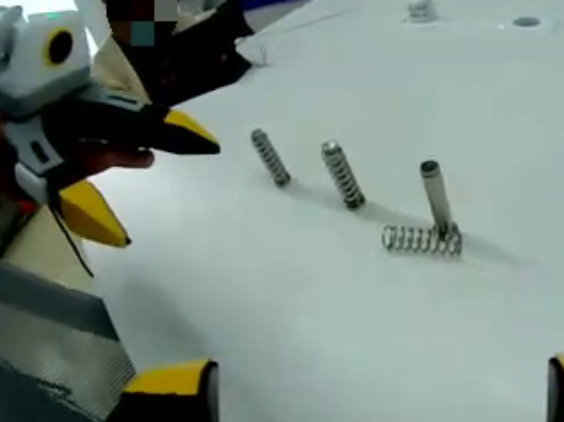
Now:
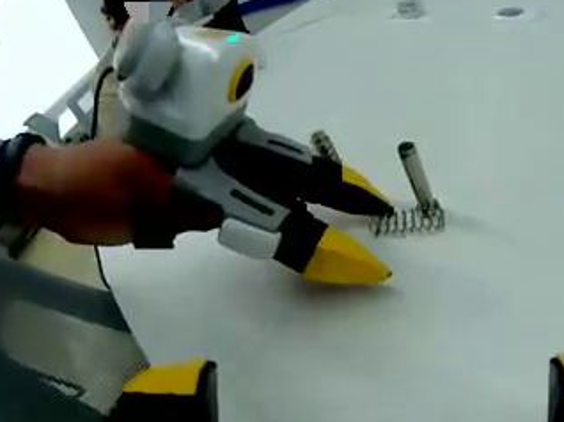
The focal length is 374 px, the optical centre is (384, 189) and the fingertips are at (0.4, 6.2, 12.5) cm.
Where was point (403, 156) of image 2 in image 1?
[425, 176]
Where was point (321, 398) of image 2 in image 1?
[324, 401]
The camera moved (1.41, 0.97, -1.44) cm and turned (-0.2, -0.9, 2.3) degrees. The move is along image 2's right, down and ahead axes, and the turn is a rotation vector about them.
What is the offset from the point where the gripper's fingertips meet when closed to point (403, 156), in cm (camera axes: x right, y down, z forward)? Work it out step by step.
Match in image 1: (425, 176)
Lens distortion: small
Corrected for the turn = (425, 176) rotated by (0.2, 0.9, -2.3) degrees = (430, 173)
Parallax in x = 430 - 403 = 27 px
Pixels from centre = 430 - 384 = 46 px
Depth = (focal length * move right - pixels from centre * move ahead) / parallax = (374 * 1.41 - 46 * (-1.44)) / 27 = (527.34 - (-66.24)) / 27 = 593.58 / 27 = 22.0 cm
Right of the camera = (x - centre x) * depth / focal length = (403 - 384) * 22.0 / 374 = 1.1 cm
Down from the camera = (y - centre y) * depth / focal length = (156 - 189) * 22.0 / 374 = -1.9 cm
Offset = (right, down, depth) - fingertips = (1.1, -1.9, 22.0) - (0.4, 6.2, 12.5) = (0.7, -8.1, 9.5) cm
Would closing now pinch that exact spot? no
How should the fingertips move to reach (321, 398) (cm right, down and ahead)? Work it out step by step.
Match in image 1: (324, 401)
Lens distortion: too large to triangulate
Depth by eye ≈ 18.4 cm
Right of the camera ≈ -3.5 cm
Down from the camera ≈ 11.7 cm
Offset = (right, down, depth) - fingertips = (-3.5, 11.7, 18.4) - (0.4, 6.2, 12.5) = (-3.9, 5.5, 5.9) cm
Would closing now pinch that exact spot? no
